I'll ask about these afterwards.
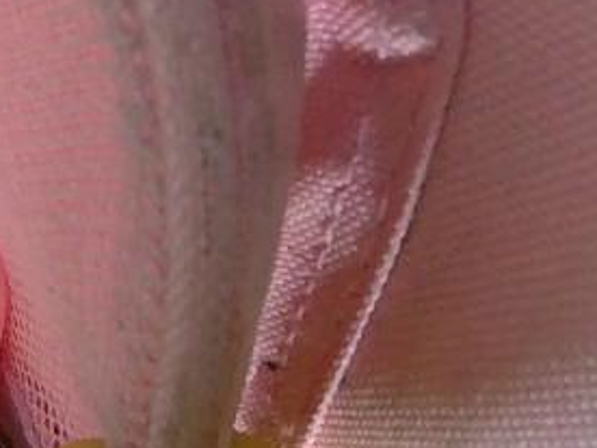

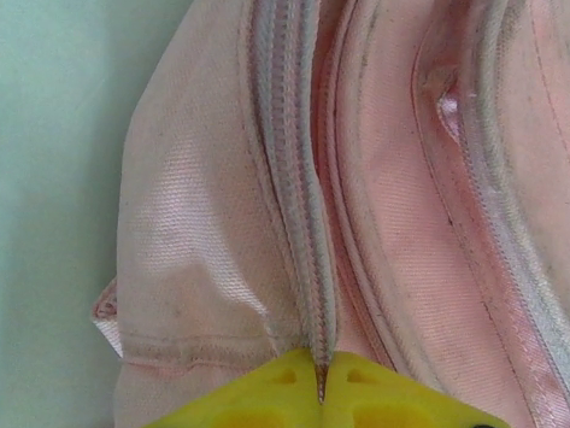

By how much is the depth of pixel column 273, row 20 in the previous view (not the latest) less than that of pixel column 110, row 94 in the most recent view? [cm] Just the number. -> 4.8
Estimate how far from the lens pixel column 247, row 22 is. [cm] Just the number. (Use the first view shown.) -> 7.2
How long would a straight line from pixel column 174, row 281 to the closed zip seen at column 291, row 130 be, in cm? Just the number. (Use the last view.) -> 4.5
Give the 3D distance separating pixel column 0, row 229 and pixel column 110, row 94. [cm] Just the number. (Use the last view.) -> 4.1
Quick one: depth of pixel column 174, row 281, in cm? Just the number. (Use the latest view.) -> 11.0
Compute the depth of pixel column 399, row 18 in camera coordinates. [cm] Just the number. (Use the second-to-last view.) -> 8.6
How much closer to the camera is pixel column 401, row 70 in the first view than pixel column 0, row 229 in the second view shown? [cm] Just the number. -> 2.5
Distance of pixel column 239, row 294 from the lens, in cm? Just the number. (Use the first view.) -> 7.5
